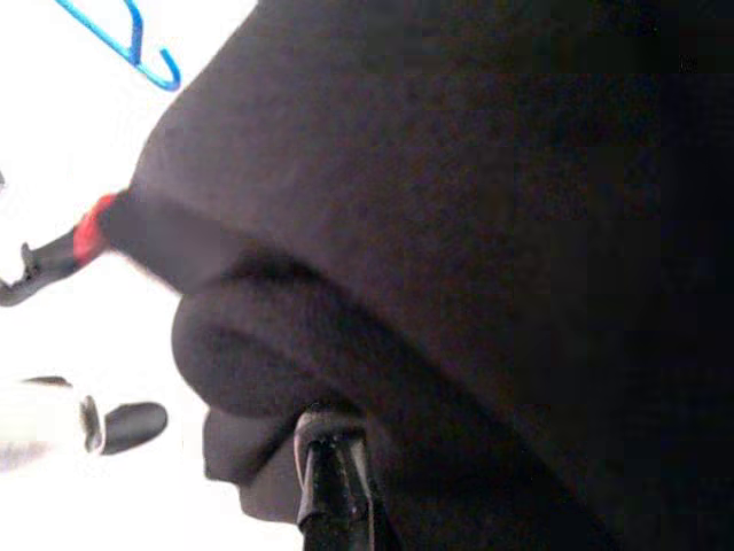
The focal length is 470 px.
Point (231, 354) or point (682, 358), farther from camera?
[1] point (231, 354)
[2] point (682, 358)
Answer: [1] point (231, 354)
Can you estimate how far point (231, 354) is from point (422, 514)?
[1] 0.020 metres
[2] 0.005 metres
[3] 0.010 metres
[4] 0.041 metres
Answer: [4] 0.041 metres
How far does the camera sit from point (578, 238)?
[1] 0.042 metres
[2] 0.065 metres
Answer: [2] 0.065 metres
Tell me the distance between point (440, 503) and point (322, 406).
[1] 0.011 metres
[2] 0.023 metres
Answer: [2] 0.023 metres
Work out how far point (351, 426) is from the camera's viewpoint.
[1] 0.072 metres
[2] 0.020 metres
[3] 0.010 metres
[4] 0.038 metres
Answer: [1] 0.072 metres
